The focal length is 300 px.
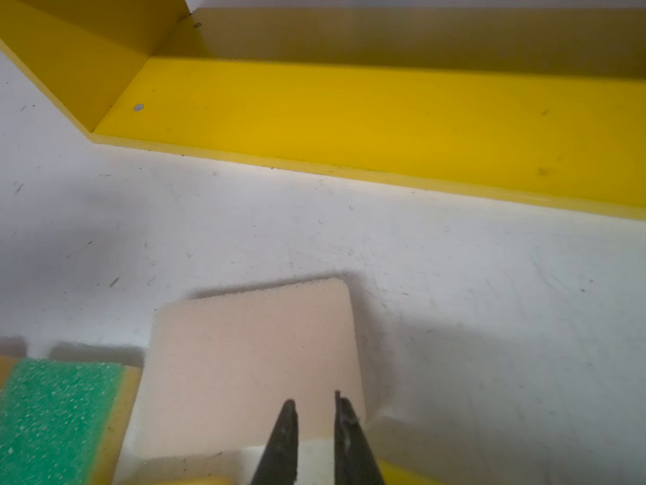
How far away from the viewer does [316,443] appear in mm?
153

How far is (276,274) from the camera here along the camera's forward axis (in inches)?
7.80

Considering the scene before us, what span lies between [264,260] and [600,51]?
0.993 ft

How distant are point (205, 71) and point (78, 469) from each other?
303 millimetres

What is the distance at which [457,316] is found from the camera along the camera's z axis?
0.174 meters

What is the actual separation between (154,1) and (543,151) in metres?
0.387

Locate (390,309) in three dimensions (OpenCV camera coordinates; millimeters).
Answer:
(40, 38, 180)

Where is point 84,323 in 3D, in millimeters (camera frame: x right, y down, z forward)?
(-163, 52, 199)

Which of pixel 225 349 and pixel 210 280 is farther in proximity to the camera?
pixel 210 280

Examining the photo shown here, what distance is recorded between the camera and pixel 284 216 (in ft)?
0.720

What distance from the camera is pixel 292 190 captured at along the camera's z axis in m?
0.229

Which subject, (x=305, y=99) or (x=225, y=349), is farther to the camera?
(x=305, y=99)

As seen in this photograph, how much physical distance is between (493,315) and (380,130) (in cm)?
14.3

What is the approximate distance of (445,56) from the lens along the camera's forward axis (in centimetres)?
25.8

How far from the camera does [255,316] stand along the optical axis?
16.5 centimetres

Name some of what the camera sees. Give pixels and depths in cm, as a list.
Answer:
- smooth rounded peach foam block [255,368]: 15.2 cm

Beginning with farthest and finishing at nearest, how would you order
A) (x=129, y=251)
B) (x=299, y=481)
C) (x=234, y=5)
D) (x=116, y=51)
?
(x=234, y=5)
(x=116, y=51)
(x=129, y=251)
(x=299, y=481)

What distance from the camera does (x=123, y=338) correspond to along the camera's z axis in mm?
191
